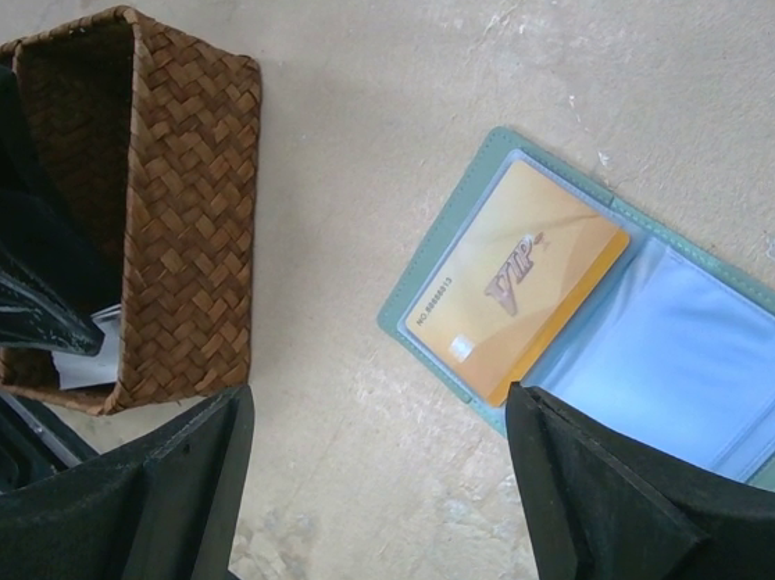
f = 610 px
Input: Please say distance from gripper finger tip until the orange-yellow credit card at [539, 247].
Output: approx. 11.5 cm
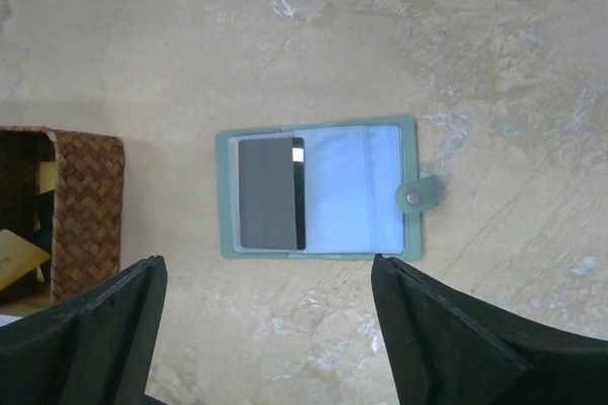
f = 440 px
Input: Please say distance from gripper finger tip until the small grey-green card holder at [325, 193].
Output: approx. 19.0 cm
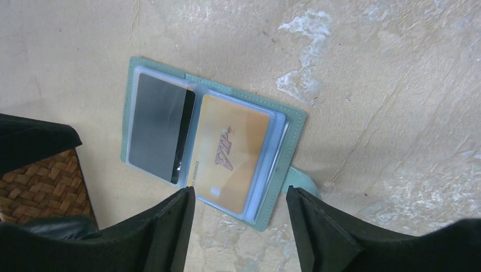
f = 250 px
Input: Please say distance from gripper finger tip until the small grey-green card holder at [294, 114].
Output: approx. 7.1 cm
